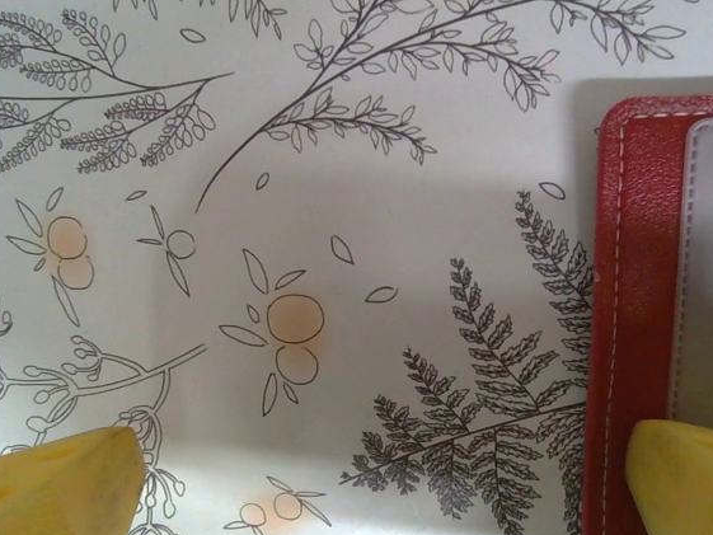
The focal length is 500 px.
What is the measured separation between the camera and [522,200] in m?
0.093

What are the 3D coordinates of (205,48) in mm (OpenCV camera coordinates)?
(-32, -46, 104)

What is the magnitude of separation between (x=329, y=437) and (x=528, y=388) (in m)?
0.043

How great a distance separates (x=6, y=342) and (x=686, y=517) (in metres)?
0.148

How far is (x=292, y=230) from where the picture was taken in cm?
10.4

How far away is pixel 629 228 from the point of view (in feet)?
0.283

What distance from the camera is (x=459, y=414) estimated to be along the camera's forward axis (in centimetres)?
10.1

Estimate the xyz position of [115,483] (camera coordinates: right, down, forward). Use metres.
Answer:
(-0.042, 0.038, 0.088)

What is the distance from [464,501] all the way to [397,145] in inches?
2.95

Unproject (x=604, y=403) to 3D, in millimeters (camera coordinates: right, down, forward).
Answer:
(47, 26, 92)

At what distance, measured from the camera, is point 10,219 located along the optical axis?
120 millimetres

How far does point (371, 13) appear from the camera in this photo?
0.096m

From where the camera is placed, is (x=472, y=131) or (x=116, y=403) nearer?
(x=472, y=131)

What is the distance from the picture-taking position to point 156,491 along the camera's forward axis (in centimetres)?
12.0

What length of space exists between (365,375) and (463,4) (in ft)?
0.248

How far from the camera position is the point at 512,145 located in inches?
3.65

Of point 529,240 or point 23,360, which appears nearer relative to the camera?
point 529,240

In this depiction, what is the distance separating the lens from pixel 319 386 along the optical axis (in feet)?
0.352

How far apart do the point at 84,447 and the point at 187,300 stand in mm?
38

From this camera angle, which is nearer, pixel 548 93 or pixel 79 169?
pixel 548 93

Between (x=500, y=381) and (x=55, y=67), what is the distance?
11.9cm
